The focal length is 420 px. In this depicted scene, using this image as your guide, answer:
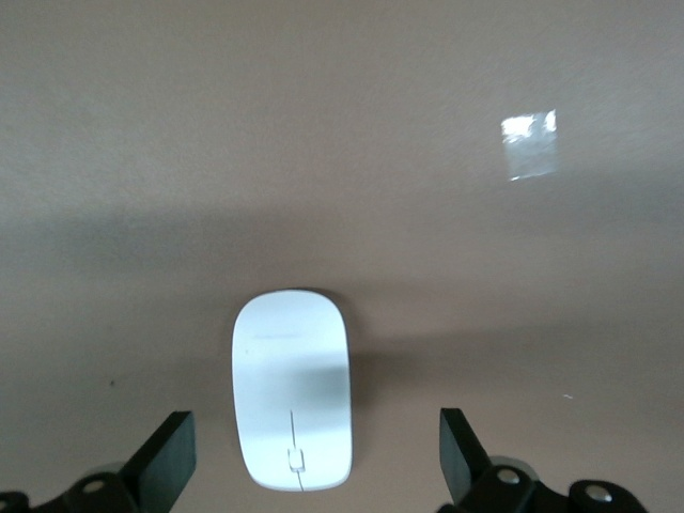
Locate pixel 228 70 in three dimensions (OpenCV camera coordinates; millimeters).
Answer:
(-56, -92, 198)

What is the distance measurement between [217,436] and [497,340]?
169 mm

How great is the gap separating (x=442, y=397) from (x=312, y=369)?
77 mm

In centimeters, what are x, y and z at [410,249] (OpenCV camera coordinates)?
(3.4, -0.6, 21.6)

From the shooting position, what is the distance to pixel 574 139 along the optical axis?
0.20 metres

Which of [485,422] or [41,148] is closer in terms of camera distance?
[41,148]

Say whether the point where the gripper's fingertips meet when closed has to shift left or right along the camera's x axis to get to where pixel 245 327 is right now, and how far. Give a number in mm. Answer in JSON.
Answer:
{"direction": "left", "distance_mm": 42}

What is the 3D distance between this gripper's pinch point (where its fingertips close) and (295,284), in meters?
0.08

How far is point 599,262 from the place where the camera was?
0.22 m

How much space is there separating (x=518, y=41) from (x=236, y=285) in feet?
0.61

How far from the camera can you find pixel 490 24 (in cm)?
19.3

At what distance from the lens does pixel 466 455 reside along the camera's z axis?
11.6 centimetres

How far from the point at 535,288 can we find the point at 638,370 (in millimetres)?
79

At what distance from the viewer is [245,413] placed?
0.22 metres

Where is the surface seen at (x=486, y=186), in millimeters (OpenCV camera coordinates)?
(72, -38, 209)

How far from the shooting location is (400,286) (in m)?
0.22

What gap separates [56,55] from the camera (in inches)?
7.74

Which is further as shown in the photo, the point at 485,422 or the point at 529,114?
the point at 485,422

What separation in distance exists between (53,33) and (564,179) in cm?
25.8

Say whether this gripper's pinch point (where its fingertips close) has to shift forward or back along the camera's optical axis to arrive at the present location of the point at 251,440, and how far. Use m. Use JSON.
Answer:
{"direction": "forward", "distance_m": 0.056}

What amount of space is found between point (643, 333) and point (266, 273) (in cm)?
20.8

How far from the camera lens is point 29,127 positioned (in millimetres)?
204

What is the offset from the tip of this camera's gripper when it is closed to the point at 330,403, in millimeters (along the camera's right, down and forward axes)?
(3, 12, 52)

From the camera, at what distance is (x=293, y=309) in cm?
21.6
